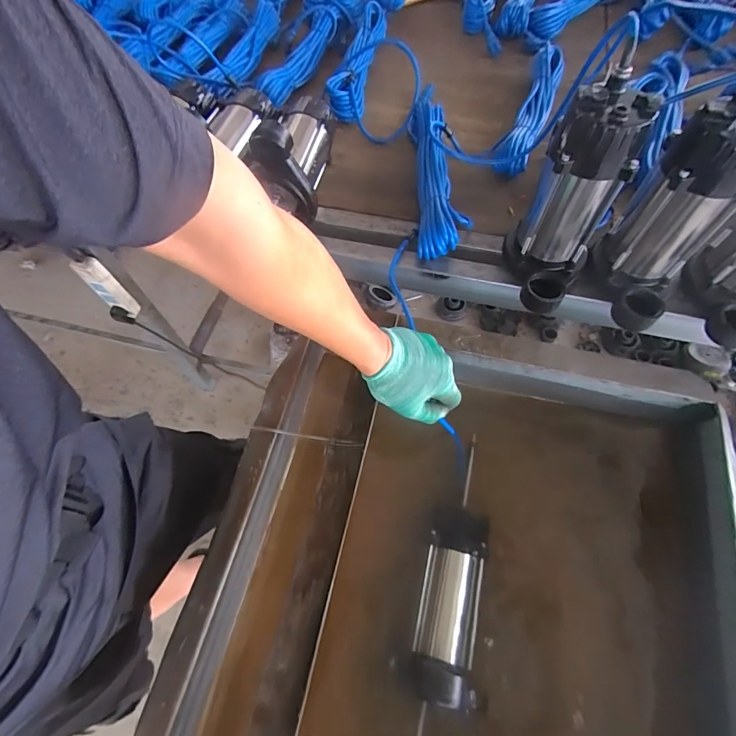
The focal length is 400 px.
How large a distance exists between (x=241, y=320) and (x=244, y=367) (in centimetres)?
35.8

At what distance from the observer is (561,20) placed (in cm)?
88.9

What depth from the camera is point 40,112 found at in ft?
0.56

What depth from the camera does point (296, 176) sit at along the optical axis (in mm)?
586

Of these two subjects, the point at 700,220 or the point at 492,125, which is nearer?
the point at 700,220

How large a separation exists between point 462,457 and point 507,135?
56.6 cm

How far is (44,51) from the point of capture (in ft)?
0.54

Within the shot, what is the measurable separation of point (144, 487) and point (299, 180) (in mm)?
478

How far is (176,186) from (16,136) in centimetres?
7.0

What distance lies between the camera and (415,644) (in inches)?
19.97

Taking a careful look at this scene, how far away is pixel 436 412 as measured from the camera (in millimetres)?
486

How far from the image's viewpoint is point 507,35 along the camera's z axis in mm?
891

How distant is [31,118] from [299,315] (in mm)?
201

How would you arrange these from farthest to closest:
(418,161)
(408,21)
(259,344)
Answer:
1. (259,344)
2. (408,21)
3. (418,161)

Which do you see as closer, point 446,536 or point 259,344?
point 446,536

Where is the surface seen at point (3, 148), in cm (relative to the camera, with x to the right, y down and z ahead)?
(-15.4, -9.3, 16.8)

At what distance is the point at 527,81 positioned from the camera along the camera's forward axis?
2.557ft

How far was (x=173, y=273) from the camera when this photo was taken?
1.65m

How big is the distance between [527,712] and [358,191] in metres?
0.80

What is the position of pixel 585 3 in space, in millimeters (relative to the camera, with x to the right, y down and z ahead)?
(506, -849, 924)

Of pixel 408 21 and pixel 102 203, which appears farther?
pixel 408 21

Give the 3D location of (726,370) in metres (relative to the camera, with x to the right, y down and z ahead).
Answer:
(1.141, 0.007, 1.263)

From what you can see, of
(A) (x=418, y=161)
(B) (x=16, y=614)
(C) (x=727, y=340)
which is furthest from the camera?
(A) (x=418, y=161)
